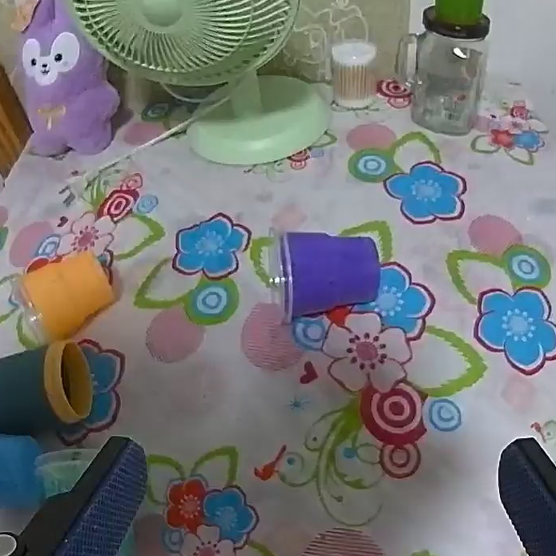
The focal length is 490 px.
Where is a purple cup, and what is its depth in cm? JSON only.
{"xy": [327, 270], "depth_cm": 36.6}
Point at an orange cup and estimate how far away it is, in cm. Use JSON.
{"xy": [60, 295], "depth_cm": 37.4}
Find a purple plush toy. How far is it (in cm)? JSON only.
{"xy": [69, 100], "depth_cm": 50.8}
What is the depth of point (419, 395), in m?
0.36
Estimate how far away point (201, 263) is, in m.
0.45
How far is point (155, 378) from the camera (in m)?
0.39
